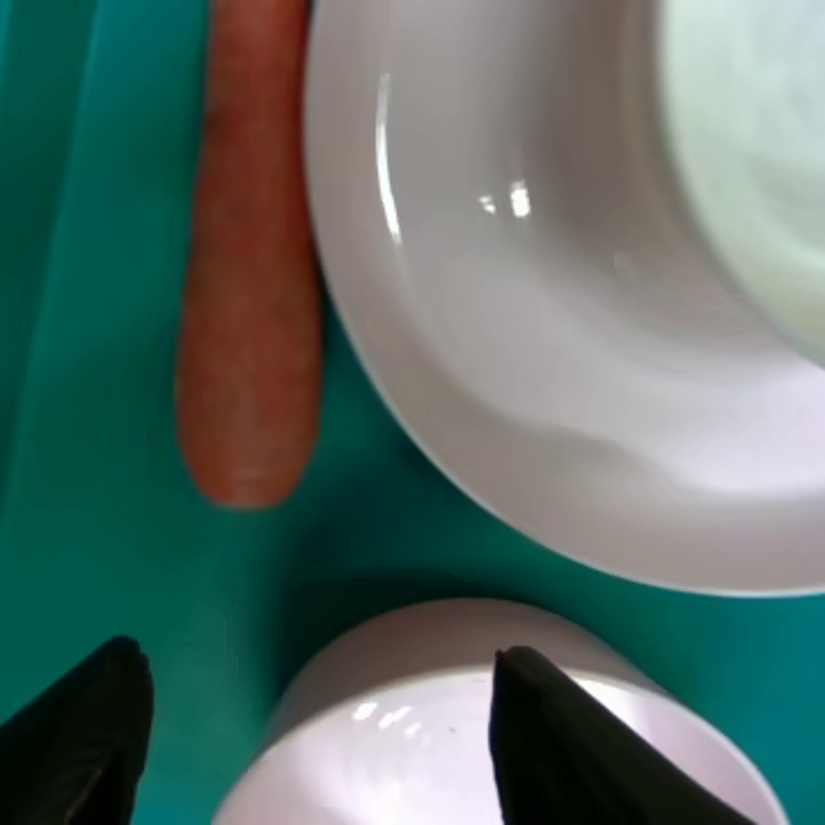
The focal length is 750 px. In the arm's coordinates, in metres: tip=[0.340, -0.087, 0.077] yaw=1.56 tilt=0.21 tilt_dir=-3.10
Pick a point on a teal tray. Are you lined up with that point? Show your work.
Teal tray: pixel (69, 551)
Going straight down, the gripper lands at: (322, 475)
Gap right in the image ≈ -0.062 m
Gap up in the image ≈ -0.022 m
Image right, in the arm's axes = (cos(yaw), sin(yaw)) = (cos(1.56), sin(1.56)) = (0.011, 1.000)
Image up, in the arm's axes = (-sin(yaw), cos(yaw)) = (-1.000, 0.011)
Move = gap right × image right + gap up × image up = -0.062 × (0.011, 1.000) + (-0.022) × (-1.000, 0.011) = (0.021, -0.062) m
Target = tip + move = (0.340, -0.087) + (0.021, -0.062) = (0.361, -0.149) m
Distance to move = √(0.021² + (-0.062)²) = 0.065 m
Lined up (within 0.02 m)? 0.065 ≥ 0.02, so no
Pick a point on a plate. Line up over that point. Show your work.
Plate: pixel (587, 379)
Going straight down, the gripper lands at: (322, 475)
Gap right in the image ≈ 0.057 m
Gap up in the image ≈ 0.025 m
Image right, in the arm's axes = (cos(yaw), sin(yaw)) = (cos(1.56), sin(1.56)) = (0.011, 1.000)
Image up, in the arm's axes = (-sin(yaw), cos(yaw)) = (-1.000, 0.011)
Move = gap right × image right + gap up × image up = 0.057 × (0.011, 1.000) + 0.025 × (-1.000, 0.011) = (-0.024, 0.057) m
Target = tip + move = (0.340, -0.087) + (-0.024, 0.057) = (0.316, -0.030) m
Distance to move = √((-0.024)² + 0.057²) = 0.062 m
Lined up to begin with (within 0.02 m)? 0.062 ≥ 0.02, so no
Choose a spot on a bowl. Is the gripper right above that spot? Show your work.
Bowl: pixel (374, 759)
Going straight down, the gripper lands at: (322, 475)
Gap right in the image ≈ 0.014 m
Gap up in the image ≈ -0.075 m
Image right, in the arm's axes = (cos(yaw), sin(yaw)) = (cos(1.56), sin(1.56)) = (0.011, 1.000)
Image up, in the arm's axes = (-sin(yaw), cos(yaw)) = (-1.000, 0.011)
Move = gap right × image right + gap up × image up = 0.014 × (0.011, 1.000) + (-0.075) × (-1.000, 0.011) = (0.075, 0.013) m
Target = tip + move = (0.340, -0.087) + (0.075, 0.013) = (0.415, -0.074) m
Distance to move = √(0.075² + 0.013²) = 0.076 m
Lined up (within 0.02 m)? 0.076 ≥ 0.02, so no
